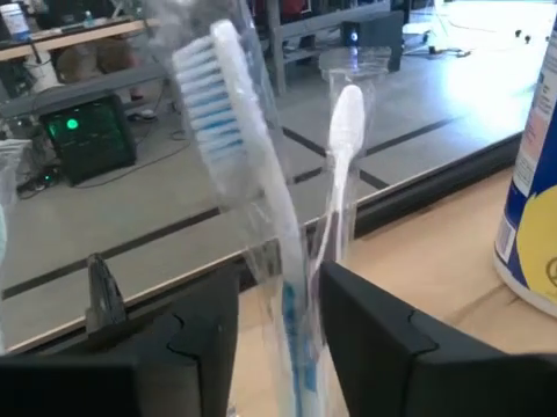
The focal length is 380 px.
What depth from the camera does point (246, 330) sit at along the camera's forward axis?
0.251 m

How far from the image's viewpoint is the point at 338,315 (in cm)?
9.1

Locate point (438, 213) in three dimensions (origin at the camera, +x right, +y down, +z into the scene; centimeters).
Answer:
(13.6, 0.5, 33.5)

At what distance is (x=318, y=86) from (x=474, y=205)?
3478mm

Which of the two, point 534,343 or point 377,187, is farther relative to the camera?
point 377,187

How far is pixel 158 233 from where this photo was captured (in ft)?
6.376

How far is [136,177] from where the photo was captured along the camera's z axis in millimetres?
2525

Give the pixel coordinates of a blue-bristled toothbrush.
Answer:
(240,162)

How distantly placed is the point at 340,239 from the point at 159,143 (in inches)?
120.39

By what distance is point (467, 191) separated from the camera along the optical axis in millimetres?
357

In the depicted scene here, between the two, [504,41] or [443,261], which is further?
[504,41]

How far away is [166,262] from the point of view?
1.732 m

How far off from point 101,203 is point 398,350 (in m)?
2.499

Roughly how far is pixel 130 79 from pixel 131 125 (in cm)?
86.3

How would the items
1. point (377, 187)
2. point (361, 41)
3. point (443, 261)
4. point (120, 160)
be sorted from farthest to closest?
point (361, 41) → point (120, 160) → point (377, 187) → point (443, 261)

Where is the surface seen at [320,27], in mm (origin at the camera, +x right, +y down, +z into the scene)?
(371, -1630, 3414)

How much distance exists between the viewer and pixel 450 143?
7.765 feet

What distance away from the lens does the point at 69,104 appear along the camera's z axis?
2.388 m
